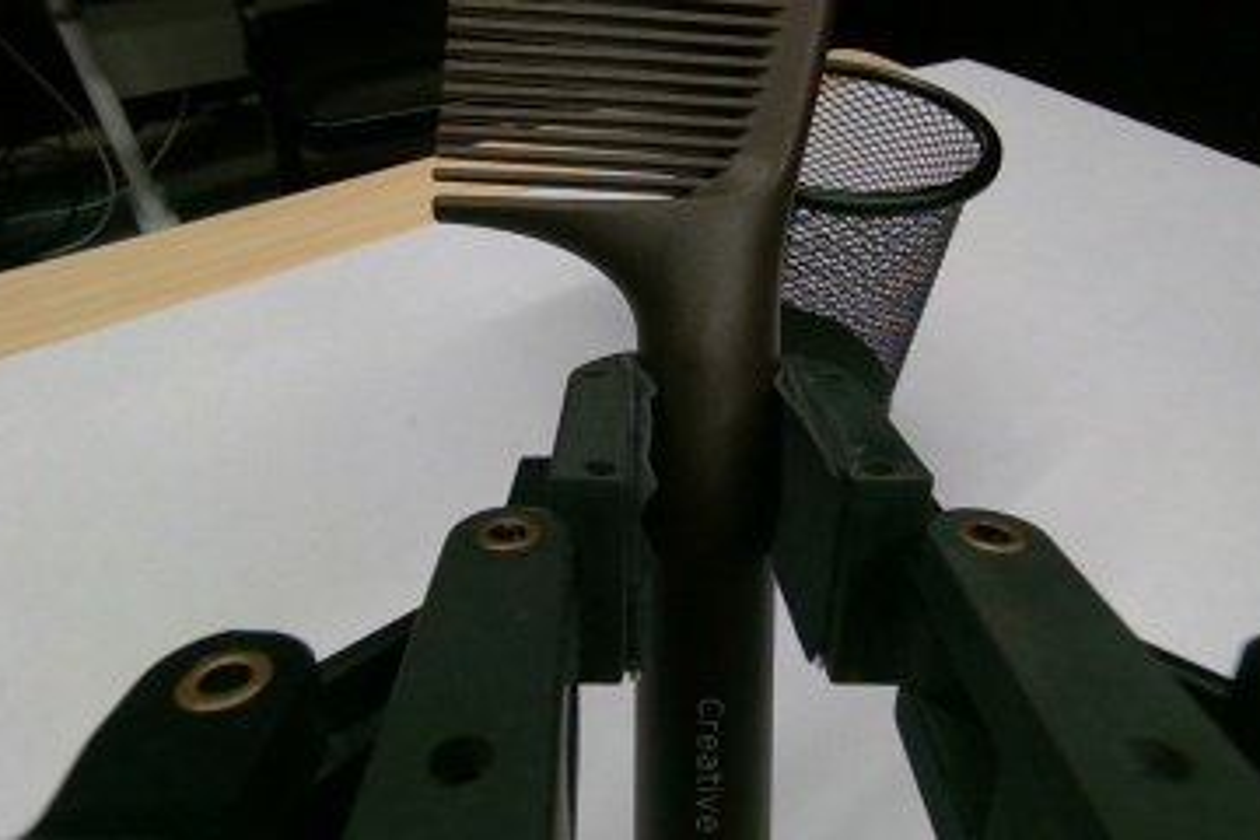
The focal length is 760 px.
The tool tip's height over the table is 10 centimetres.
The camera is 18 centimetres above the table.
